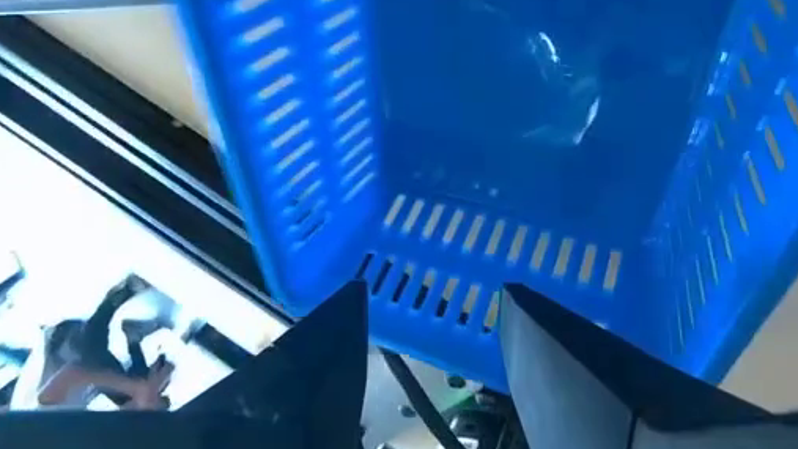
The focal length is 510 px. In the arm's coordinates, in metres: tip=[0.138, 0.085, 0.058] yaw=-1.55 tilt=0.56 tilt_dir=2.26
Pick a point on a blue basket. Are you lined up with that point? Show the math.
Blue basket: at (510, 100)
Where the gripper would land: (534, 122)
Error right in the image ~ -0.009 m
Error up in the image ~ 0.006 m
Image right, in the arm's axes = (cos(yaw), sin(yaw)) = (cos(-1.55), sin(-1.55)) = (0.021, -1.000)
Image up, in the arm's axes = (-sin(yaw), cos(yaw)) = (1.000, 0.021)
Move = error right * image right + error up * image up = -0.009 * (0.021, -1.000) + 0.006 * (1.000, 0.021) = (0.006, 0.009) m
New position = tip + move = (0.138, 0.085) + (0.006, 0.009) = (0.144, 0.094) m
Length of the move = sqrt(0.006**2 + 0.009**2) = 0.011 m
Lined up (within 0.02 m)? 0.011 < 0.02, so yes
